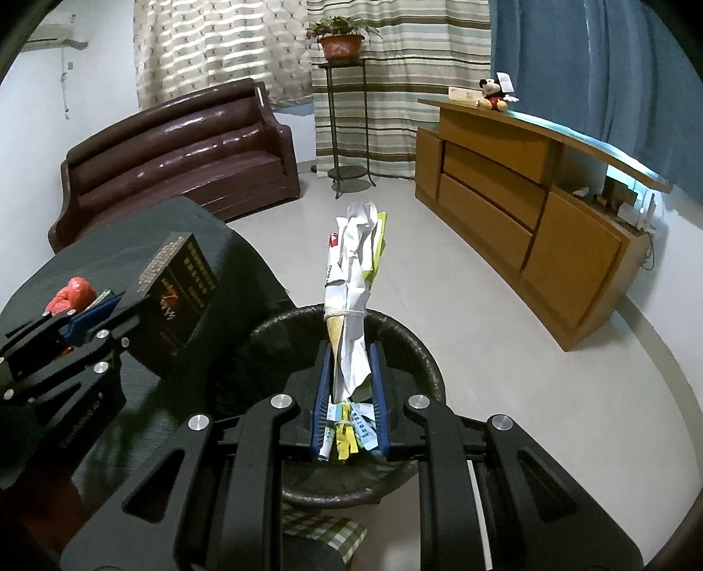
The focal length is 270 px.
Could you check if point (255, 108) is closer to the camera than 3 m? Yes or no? Yes
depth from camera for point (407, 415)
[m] 0.07 m
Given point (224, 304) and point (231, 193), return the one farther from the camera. Point (231, 193)
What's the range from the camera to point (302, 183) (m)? 1.98 m
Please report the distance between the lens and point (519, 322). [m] 0.86 m
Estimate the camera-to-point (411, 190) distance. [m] 1.76 m
